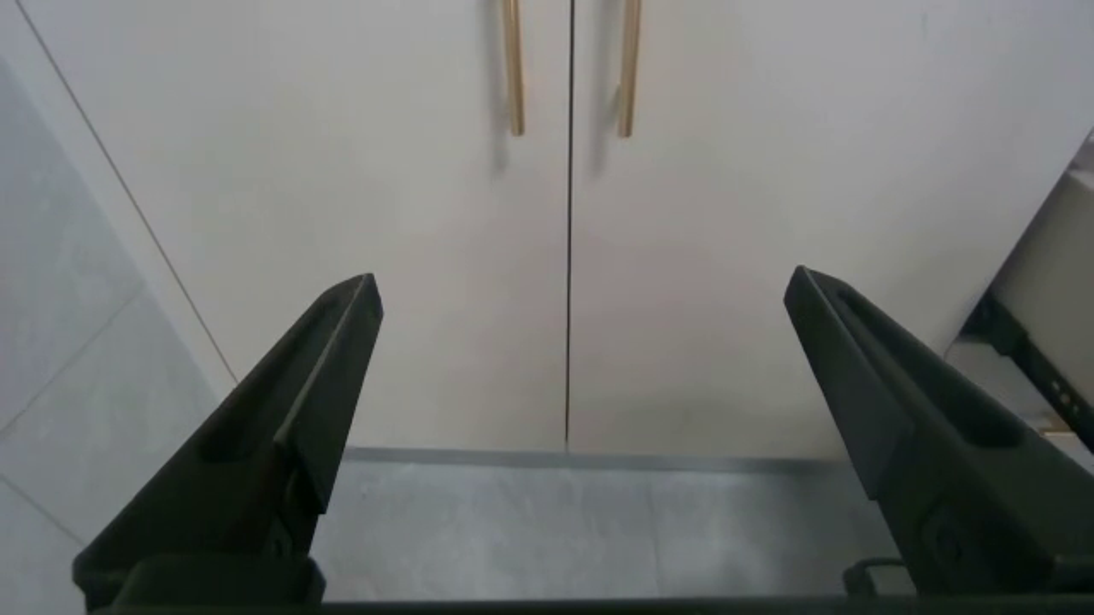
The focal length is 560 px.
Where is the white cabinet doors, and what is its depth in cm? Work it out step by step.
Location: (735, 257)
Edges: (573, 229), (1024, 229)
Apparent size = 1024 - 573 = 451 px
Real size: about 39.7 cm
Depth = focal length * real size / apparent size = 560 * 39.7 / 451 = 49.3 cm
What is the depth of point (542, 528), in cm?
80.3
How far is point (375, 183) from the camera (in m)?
0.474
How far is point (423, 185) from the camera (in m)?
0.474
